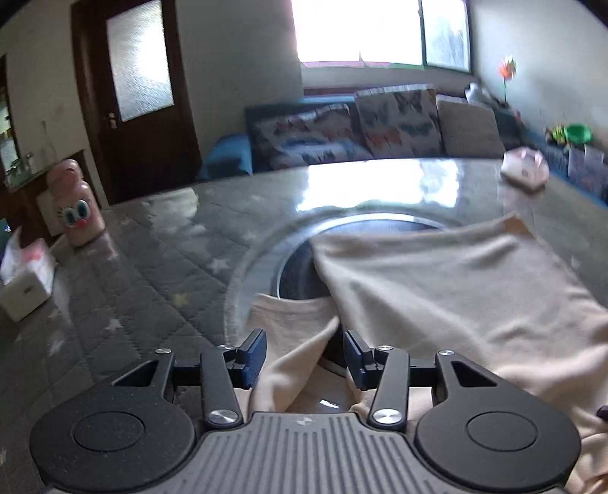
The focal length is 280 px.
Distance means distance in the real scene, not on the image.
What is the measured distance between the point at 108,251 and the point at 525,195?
1.944ft

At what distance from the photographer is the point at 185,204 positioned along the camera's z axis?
0.359m

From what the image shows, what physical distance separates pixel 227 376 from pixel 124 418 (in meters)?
0.038

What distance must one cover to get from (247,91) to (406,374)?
6.417 feet

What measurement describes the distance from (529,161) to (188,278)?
587mm

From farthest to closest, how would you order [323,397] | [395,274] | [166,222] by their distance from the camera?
[166,222]
[395,274]
[323,397]

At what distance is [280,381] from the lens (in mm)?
143

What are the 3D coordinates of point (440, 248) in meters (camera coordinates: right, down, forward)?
(0.127, -0.017, 0.241)

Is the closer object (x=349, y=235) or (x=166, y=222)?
(x=349, y=235)

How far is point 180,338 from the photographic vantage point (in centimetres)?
18.9

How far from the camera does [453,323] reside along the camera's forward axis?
16.9cm

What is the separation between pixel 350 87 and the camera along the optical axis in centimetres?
151.4

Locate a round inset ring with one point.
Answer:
(342,224)

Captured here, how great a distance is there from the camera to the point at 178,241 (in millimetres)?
289

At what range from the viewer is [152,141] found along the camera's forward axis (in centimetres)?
174.2

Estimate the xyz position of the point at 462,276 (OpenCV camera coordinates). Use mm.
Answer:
(133, 9, 212)

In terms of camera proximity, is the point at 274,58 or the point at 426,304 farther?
the point at 274,58

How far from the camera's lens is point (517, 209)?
29.1 cm
